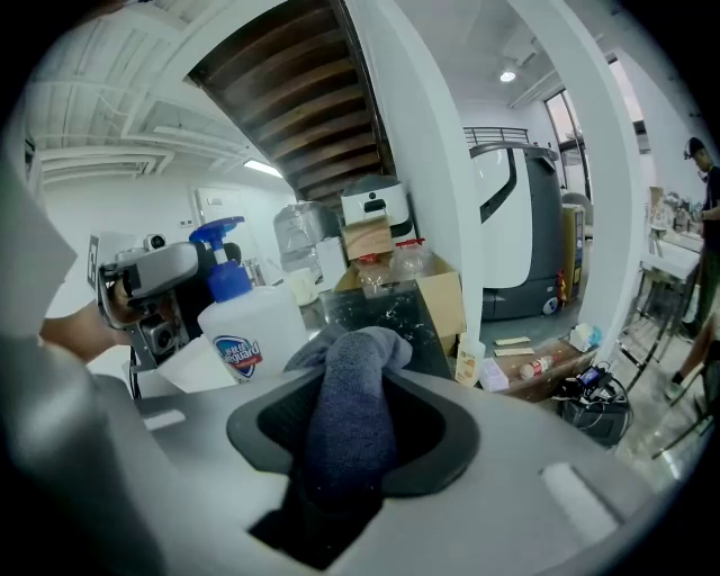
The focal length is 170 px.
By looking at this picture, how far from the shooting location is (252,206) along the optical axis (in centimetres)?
286.8

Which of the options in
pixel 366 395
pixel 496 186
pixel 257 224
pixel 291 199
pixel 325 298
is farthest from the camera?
pixel 291 199

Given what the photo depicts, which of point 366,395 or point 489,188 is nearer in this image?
point 366,395

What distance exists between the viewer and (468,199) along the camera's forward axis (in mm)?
523

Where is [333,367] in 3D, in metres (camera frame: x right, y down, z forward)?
(-0.013, 0.046, 0.087)

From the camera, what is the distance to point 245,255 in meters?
2.653

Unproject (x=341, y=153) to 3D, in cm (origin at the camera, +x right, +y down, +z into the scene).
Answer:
(-18.1, -149.7, 168.1)

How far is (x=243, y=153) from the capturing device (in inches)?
76.62

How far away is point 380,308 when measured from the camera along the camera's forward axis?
1.150ft

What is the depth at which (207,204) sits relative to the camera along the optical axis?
1.928 m

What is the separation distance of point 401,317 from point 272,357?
0.781 ft

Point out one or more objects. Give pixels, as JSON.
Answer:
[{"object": "cloth", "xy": [344, 428]}]

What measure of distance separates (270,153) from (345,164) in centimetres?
92.4

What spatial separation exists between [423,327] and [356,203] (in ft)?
3.964

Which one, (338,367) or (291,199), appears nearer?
(338,367)

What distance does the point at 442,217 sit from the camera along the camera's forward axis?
2.368ft

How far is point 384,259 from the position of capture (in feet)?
3.630

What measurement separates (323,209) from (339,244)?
0.711 m
